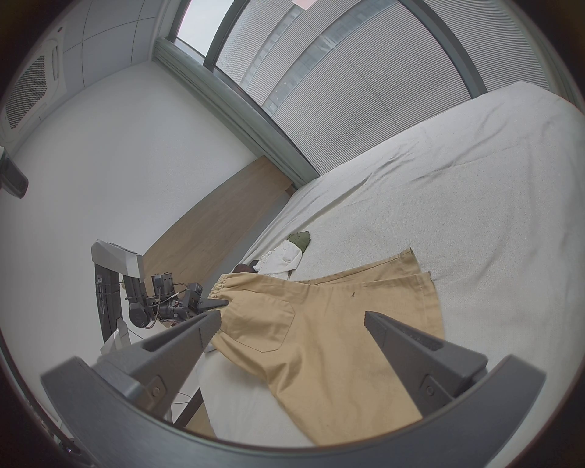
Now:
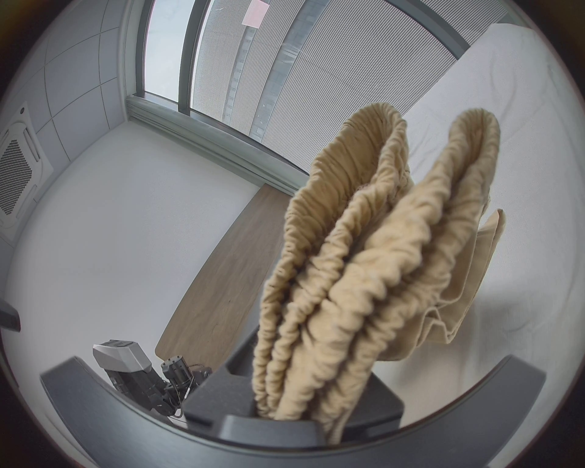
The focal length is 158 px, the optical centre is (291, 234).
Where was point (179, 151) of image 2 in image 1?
[192, 103]
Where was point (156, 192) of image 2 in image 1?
[160, 134]
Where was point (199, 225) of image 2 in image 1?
[192, 175]
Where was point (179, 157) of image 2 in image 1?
[190, 108]
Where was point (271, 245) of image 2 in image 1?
[254, 211]
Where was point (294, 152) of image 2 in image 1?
[299, 134]
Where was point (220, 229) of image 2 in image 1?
[211, 184]
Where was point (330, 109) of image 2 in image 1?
[342, 106]
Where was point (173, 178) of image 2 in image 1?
[180, 126]
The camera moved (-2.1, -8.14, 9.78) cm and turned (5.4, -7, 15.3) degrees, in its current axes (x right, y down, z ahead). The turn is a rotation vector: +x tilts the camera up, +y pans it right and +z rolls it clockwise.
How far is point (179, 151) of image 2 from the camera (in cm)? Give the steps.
Same point in image 1: (192, 103)
Lens distortion: too large to triangulate
Depth ≈ 121.5 cm
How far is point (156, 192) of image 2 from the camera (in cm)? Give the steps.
Same point in image 1: (160, 134)
Lens distortion: too large to triangulate
Depth ≈ 99.0 cm
